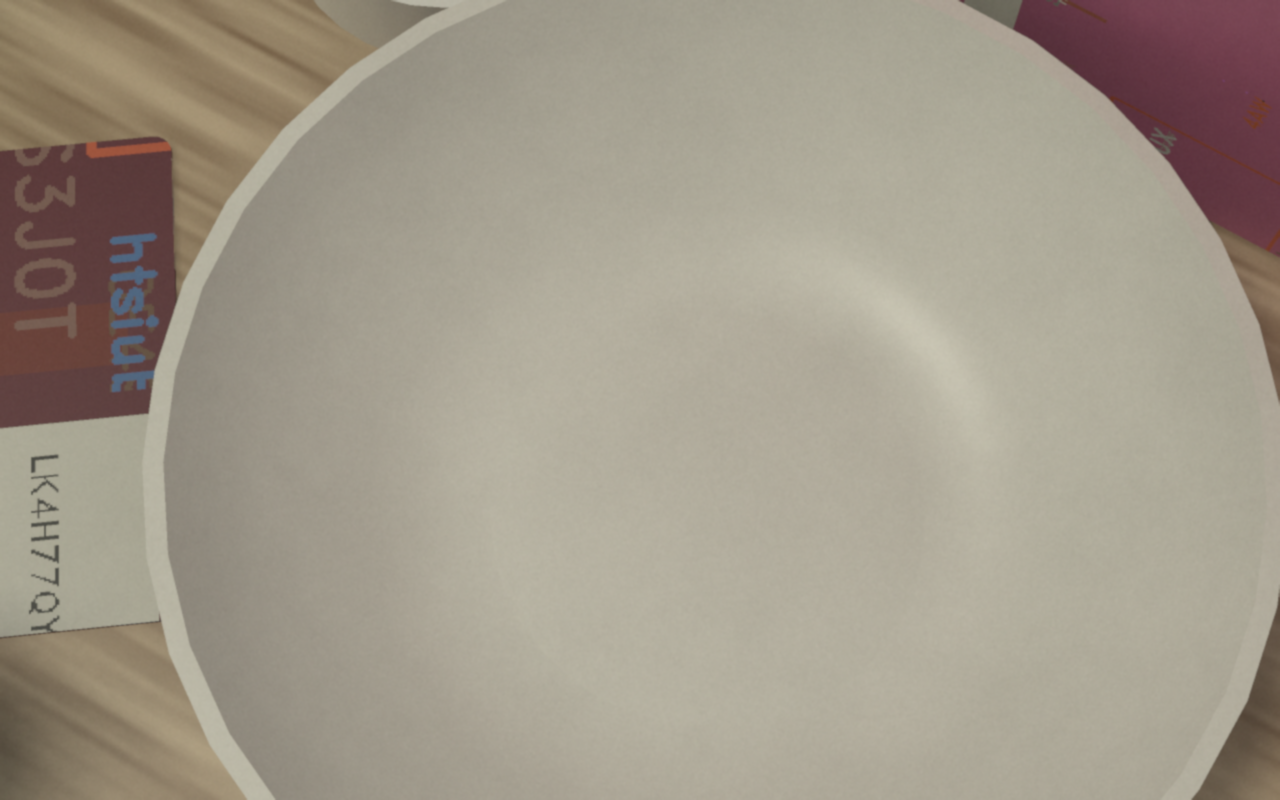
In this image, the depth of the bowl @ column 713, row 424 is roughly 32.5 centimeters.
The depth of the point at column 387, row 662 is 30.4 centimeters.
In this image, the depth of the point at column 299, row 133 is roughly 30.4 centimeters.
The camera sees the point at column 807, row 474 at a depth of 32.2 centimeters.
The estimated depth of the point at column 277, row 671 from the camera is 29.0 centimeters.
The point at column 457, row 337 appears at a camera distance of 32.7 centimeters.
The camera sees the point at column 535, row 535 at a depth of 31.9 centimeters.
Along the camera's viewing axis, the point at column 1005, row 435 is 32.1 centimeters out.
